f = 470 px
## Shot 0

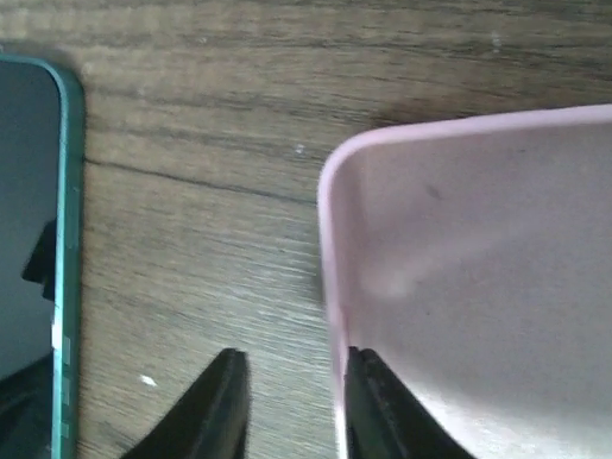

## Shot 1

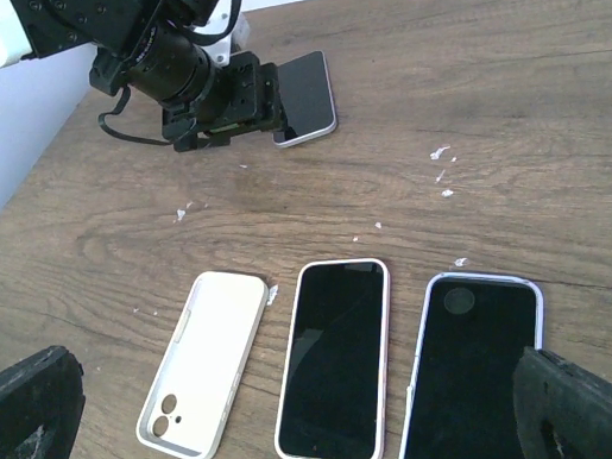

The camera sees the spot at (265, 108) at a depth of 0.41 metres.
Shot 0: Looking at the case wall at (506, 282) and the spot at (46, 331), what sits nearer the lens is the case wall at (506, 282).
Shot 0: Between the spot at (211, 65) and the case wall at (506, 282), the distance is 0.09 metres.
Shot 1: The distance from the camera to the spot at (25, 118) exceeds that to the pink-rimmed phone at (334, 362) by 0.40 metres.
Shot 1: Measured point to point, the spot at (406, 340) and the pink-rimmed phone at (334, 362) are 0.05 metres apart.
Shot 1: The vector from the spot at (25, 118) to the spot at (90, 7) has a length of 0.58 metres.
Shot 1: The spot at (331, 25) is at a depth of 0.60 metres.
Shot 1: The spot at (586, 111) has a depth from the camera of 0.39 metres.
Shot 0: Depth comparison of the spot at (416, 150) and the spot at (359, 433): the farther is the spot at (416, 150).
